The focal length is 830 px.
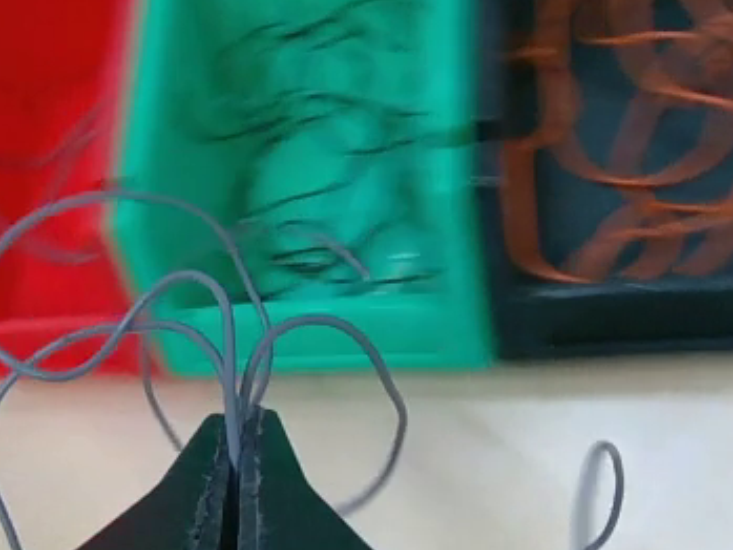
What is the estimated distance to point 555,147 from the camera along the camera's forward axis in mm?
316

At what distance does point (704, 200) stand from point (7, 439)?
301 mm

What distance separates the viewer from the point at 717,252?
283mm

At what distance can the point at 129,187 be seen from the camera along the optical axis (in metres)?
0.286

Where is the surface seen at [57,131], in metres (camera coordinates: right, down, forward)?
(-0.156, -0.073, 0.410)

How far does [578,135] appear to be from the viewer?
1.033 feet

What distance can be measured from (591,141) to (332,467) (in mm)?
151

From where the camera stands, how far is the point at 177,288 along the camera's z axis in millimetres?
294

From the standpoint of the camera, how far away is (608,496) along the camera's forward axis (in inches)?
10.79

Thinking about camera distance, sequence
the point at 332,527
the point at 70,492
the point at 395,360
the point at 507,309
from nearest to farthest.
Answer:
the point at 332,527 → the point at 507,309 → the point at 395,360 → the point at 70,492

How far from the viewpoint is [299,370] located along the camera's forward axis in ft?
0.979

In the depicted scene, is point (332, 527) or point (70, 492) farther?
point (70, 492)

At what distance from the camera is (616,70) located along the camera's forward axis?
318mm

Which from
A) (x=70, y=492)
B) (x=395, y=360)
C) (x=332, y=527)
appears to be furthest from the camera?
(x=70, y=492)

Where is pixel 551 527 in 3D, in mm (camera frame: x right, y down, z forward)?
(60, 83, 276)

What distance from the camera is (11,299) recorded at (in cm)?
38.2

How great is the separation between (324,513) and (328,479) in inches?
8.59

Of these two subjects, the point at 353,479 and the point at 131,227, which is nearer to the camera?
the point at 131,227

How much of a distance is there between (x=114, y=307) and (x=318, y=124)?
0.119 meters

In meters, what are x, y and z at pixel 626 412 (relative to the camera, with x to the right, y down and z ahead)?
(0.085, 0.046, 0.281)

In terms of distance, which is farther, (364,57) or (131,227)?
(364,57)

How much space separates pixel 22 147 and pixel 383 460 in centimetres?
24.4

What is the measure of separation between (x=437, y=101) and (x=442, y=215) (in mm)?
36
